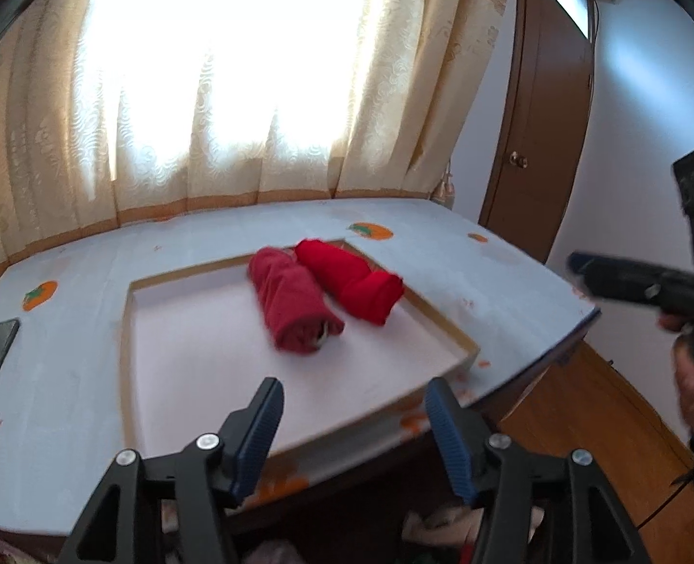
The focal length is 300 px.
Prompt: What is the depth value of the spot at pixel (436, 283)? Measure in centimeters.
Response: 40.5 centimeters from the camera.

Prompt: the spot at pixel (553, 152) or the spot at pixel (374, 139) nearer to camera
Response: The spot at pixel (374, 139), by the look of it.

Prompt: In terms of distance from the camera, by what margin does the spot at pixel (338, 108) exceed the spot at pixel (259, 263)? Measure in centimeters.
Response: It's 26.1 centimeters deeper.

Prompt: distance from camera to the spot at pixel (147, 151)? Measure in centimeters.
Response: Its depth is about 42.3 centimeters.

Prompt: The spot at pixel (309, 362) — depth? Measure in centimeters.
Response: Its depth is about 25.6 centimeters.

